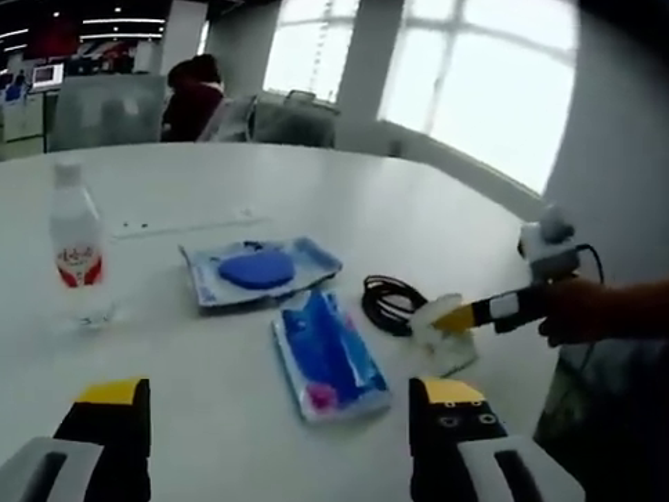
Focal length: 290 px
**How much distance separates the camera from the point at (510, 186)?**
2.0 m

**How much distance separates the camera from the red label at pixel (80, 268)?**
0.2 m

**How much distance separates the camera from the blue disc at pixel (260, 271)?**
0.4 m

